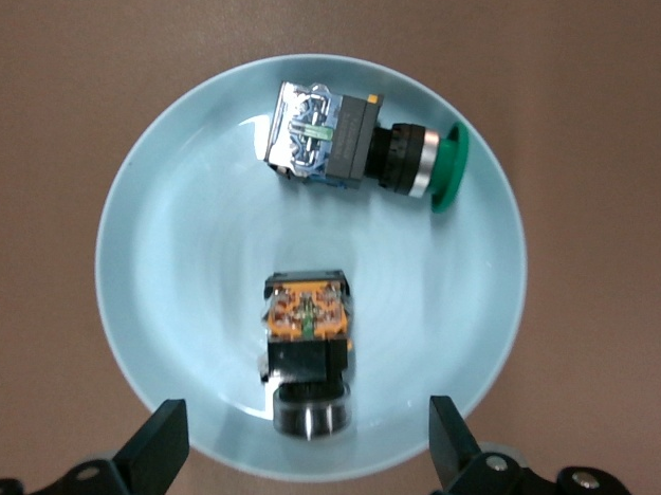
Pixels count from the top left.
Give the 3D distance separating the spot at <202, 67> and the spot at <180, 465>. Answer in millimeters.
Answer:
165
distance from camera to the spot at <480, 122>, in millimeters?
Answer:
189
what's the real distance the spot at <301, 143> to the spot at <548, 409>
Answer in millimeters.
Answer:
175
